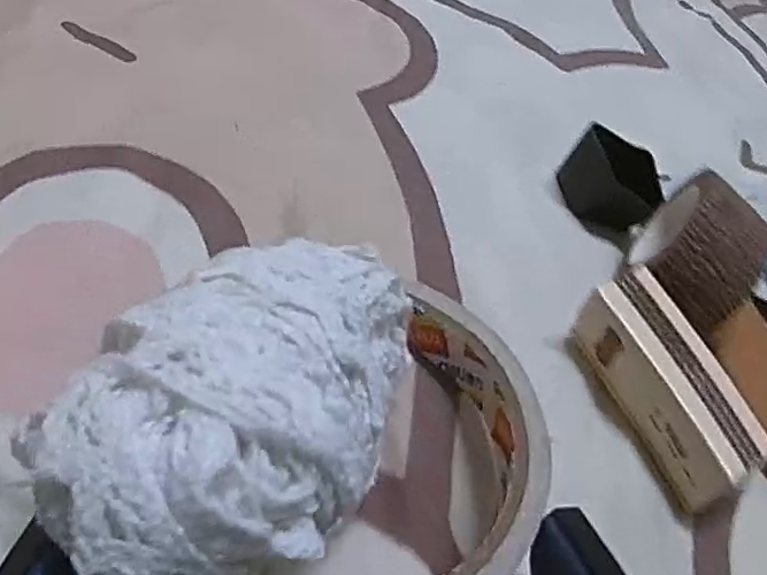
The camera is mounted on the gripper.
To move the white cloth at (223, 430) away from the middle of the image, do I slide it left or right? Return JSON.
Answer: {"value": "left"}
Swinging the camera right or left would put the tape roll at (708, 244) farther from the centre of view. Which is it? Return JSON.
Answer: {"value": "left"}
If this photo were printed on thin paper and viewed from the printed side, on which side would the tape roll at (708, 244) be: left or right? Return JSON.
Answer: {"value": "right"}
